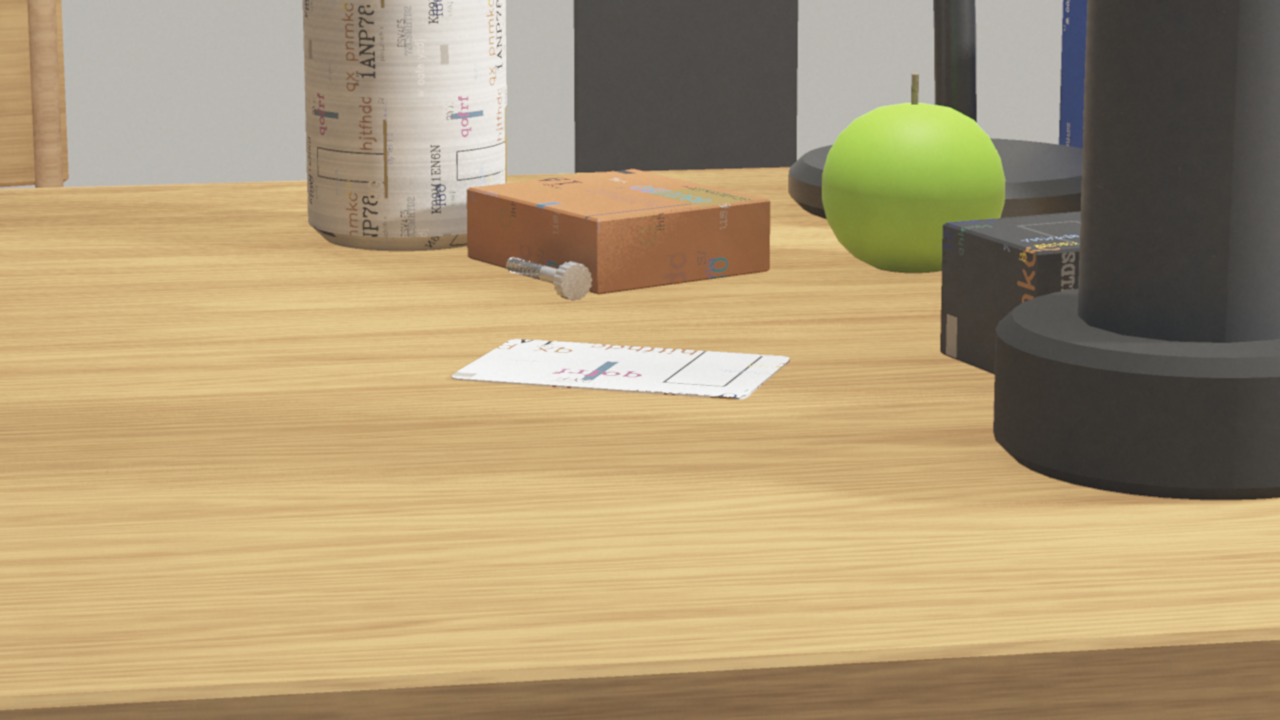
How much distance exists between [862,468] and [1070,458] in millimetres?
53

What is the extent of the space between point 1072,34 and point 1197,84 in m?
0.49

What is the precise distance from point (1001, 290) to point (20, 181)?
2259mm

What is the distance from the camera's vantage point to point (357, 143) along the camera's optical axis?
3.397 ft

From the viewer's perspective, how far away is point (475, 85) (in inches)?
40.93

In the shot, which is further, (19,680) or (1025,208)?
(1025,208)

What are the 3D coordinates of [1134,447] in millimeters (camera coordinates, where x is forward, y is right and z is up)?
(722, 118, -21)

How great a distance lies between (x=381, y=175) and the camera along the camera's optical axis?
1035 mm

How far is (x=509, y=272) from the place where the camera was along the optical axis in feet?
3.31

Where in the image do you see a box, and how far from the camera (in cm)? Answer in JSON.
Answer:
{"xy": [621, 228], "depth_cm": 97.1}

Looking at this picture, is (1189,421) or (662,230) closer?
(1189,421)

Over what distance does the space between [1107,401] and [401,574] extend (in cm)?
17.9

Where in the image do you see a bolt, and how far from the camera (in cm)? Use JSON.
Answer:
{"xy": [562, 278], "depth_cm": 95.7}

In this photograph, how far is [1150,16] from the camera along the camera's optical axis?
2.369 feet

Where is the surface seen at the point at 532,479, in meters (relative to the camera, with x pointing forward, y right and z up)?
(0.744, -0.026, -0.029)

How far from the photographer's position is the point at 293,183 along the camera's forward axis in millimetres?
1192

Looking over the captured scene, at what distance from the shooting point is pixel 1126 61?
72.9 cm

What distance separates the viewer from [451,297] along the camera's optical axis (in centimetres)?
96.7

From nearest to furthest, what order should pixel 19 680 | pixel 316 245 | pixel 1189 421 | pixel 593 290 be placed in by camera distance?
pixel 19 680 < pixel 1189 421 < pixel 593 290 < pixel 316 245
